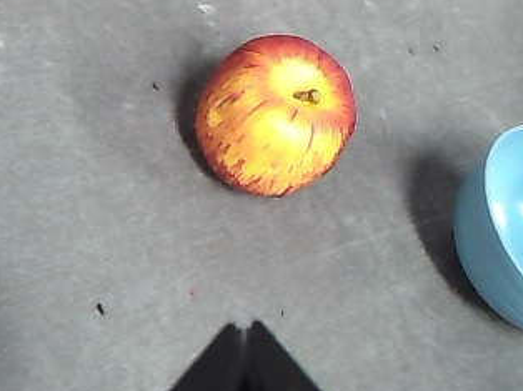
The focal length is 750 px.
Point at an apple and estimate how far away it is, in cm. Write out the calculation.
Position in the image: (275, 110)
Edges: (230, 184), (321, 48)
Span in pixels = sqrt((321 - 230)**2 + (184 - 48)**2) = 164 px
Real span ~ 7.9 cm
Depth = focal length * real span / span in pixels = 750 * 7.9 / 164 = 36.1 cm
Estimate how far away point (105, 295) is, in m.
0.33
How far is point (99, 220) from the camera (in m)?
0.34
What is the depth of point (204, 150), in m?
0.37
